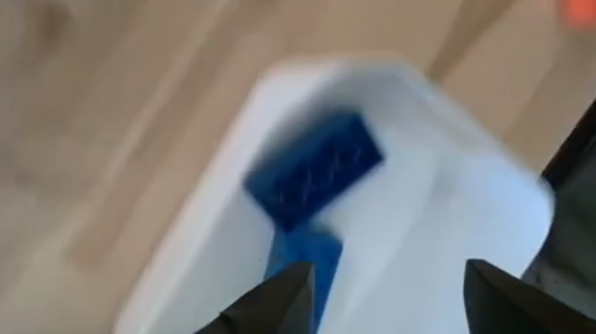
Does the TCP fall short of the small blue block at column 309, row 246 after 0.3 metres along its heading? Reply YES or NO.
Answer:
NO
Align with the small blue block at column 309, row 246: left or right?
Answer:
left
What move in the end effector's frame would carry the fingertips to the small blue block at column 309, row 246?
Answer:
left: 0.034 metres; down: 0.047 metres; forward: 0.119 metres
